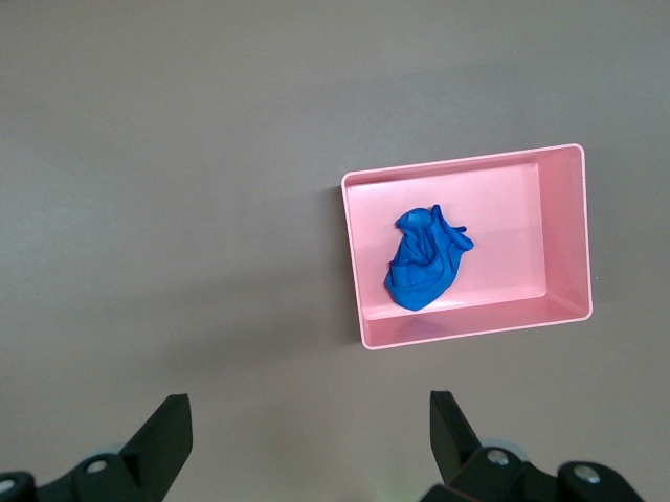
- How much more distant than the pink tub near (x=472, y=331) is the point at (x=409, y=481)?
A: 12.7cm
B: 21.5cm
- A
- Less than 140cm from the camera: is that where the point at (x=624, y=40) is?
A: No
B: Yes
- B
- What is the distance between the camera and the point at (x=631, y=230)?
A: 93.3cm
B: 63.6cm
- B
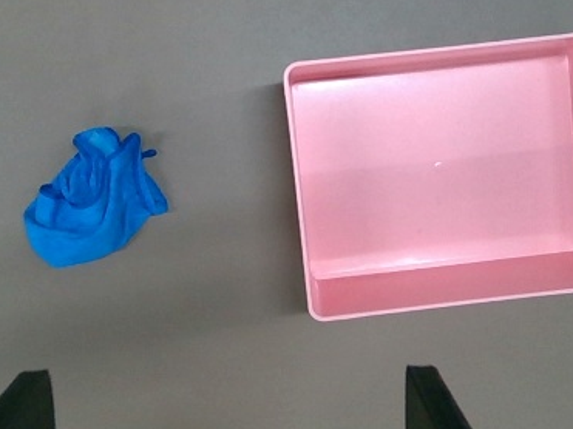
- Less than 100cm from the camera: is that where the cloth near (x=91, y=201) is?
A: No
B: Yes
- B
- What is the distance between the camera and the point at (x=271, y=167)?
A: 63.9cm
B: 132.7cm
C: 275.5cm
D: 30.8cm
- A
